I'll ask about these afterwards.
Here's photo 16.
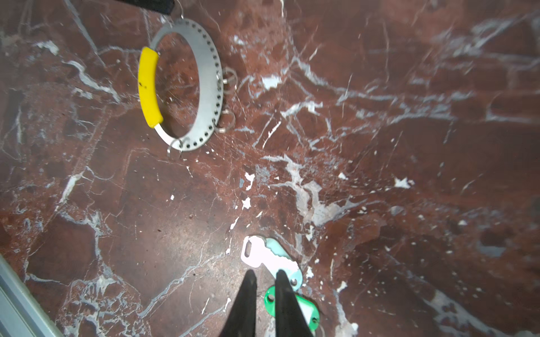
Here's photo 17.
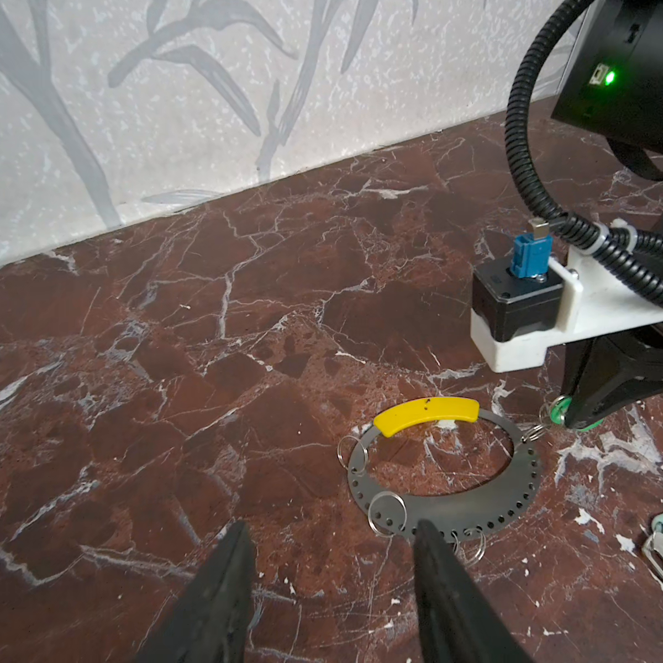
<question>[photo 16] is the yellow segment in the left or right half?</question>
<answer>left</answer>
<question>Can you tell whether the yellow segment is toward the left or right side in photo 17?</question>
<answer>right</answer>
